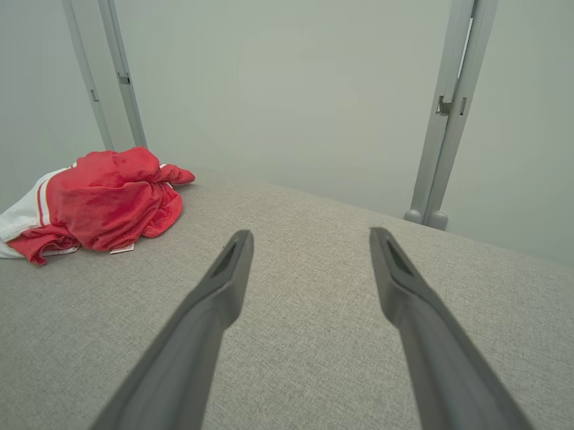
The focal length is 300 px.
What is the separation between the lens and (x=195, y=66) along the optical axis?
812 mm

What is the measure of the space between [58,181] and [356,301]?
1.160 feet

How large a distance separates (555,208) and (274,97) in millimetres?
647

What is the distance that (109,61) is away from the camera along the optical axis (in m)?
0.920

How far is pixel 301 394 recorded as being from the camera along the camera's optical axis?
0.199m

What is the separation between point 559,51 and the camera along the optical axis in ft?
1.447

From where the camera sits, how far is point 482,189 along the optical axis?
0.593 m

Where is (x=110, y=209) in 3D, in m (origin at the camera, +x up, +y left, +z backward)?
(0.006, 0.194, -0.331)

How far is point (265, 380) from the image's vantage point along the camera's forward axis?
0.210 m

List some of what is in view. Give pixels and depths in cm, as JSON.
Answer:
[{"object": "shirt", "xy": [97, 206], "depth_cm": 32.3}]

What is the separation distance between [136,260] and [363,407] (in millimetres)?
272

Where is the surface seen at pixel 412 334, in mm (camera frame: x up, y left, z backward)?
(-29, -31, -70)

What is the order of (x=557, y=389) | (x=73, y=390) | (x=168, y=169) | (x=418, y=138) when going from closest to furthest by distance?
(x=557, y=389) → (x=73, y=390) → (x=168, y=169) → (x=418, y=138)

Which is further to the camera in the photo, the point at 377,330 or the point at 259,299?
the point at 259,299

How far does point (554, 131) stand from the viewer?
1.606 ft

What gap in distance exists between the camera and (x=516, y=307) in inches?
10.23

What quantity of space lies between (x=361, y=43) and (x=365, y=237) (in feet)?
1.426

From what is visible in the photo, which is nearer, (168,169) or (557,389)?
(557,389)
